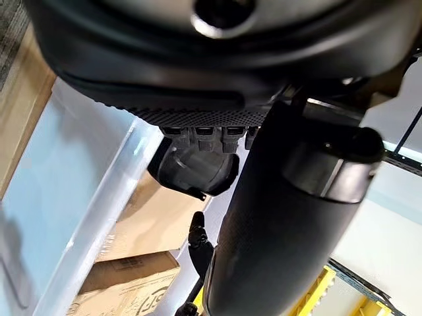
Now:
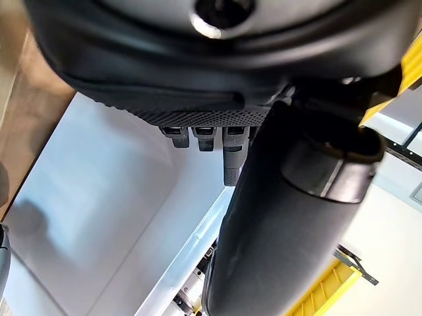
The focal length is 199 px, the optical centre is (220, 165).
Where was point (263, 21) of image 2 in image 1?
on the gripper
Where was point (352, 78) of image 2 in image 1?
on the gripper
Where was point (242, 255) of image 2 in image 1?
on the gripper
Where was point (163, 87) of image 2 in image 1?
on the gripper
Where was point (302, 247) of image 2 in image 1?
on the gripper
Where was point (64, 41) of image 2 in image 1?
on the gripper
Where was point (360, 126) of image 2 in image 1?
on the gripper
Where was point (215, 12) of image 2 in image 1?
on the gripper
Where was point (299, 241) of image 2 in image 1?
on the gripper
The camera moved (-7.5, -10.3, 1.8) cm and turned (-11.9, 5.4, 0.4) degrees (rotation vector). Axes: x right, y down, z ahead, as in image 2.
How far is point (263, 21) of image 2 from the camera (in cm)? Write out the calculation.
Match in image 1: it moves with the camera, so can't triangulate
Depth by eye ~ 3.9 cm
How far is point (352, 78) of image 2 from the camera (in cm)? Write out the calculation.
Match in image 1: it moves with the camera, so can't triangulate
Depth by eye ~ 5.1 cm
